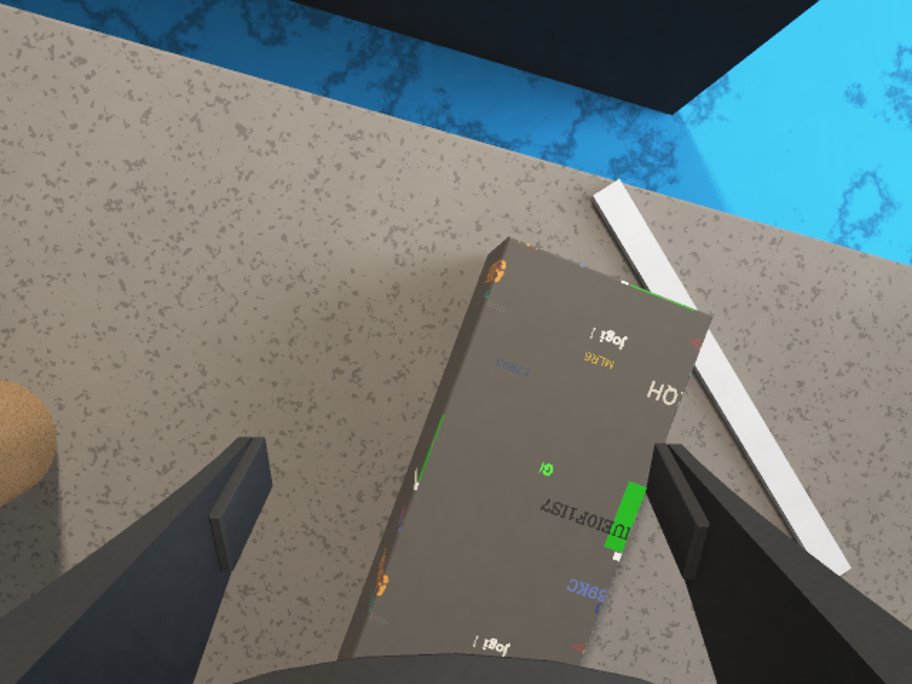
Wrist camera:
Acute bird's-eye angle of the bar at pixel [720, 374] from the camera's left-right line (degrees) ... 58 deg
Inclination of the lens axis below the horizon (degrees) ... 85 deg
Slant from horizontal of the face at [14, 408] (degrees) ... 85 deg
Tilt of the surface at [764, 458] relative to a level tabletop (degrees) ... 0 deg
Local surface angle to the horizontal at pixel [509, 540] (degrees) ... 0 deg
